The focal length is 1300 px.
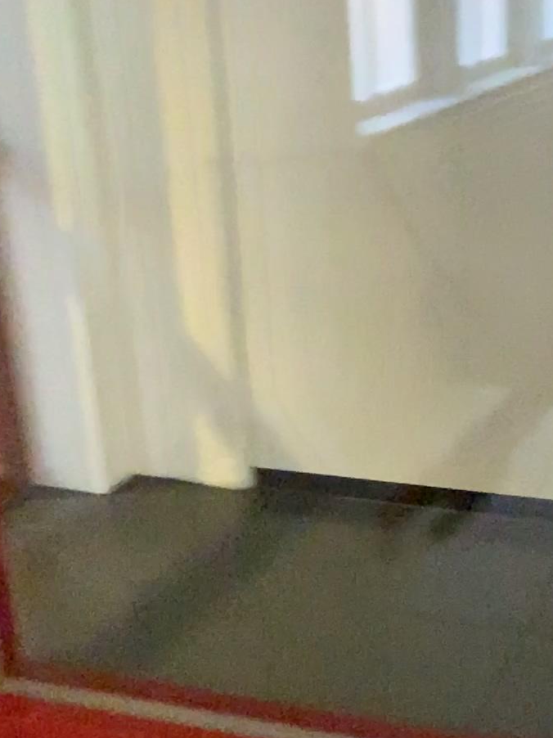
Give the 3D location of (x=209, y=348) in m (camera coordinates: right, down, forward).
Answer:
(-0.20, -0.06, 3.89)

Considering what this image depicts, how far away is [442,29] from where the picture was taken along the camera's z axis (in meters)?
3.31

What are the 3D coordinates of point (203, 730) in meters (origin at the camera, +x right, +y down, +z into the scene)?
(-0.04, 0.21, 0.76)

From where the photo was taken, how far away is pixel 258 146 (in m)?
3.64

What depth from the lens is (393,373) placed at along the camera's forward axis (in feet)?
12.0

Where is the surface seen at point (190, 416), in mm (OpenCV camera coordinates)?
(-260, 146, 3982)

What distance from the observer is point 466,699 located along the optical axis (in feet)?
8.85

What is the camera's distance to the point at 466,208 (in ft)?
11.3

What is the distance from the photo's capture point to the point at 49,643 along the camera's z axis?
10.3 ft

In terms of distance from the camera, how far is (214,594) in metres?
3.30

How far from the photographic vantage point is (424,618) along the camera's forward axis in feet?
10.1

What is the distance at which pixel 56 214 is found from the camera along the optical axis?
3822 millimetres
